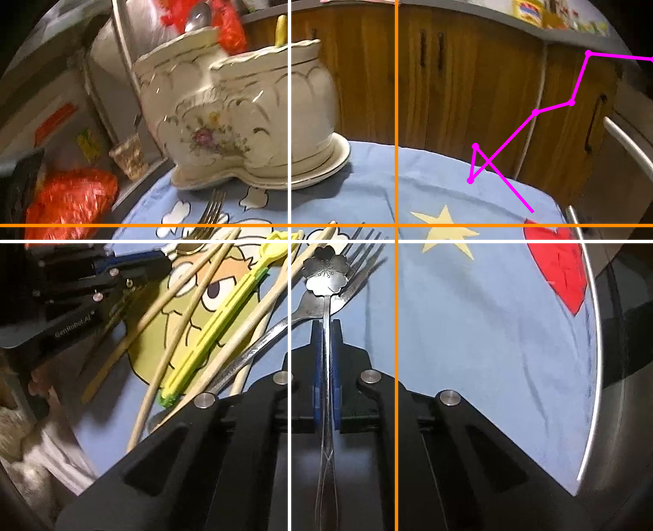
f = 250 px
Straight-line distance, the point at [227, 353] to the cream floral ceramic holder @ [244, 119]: 14.3 centimeters.
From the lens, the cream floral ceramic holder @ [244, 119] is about 13.7 centimeters away.
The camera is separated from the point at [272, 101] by 12.8 centimeters.
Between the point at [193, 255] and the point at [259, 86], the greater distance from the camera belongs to the point at [193, 255].
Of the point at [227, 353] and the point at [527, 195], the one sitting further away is the point at [527, 195].
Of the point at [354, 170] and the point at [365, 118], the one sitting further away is the point at [365, 118].
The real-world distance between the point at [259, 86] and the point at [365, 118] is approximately 95.3 centimeters.
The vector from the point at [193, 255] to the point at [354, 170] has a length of 15.2 centimeters.
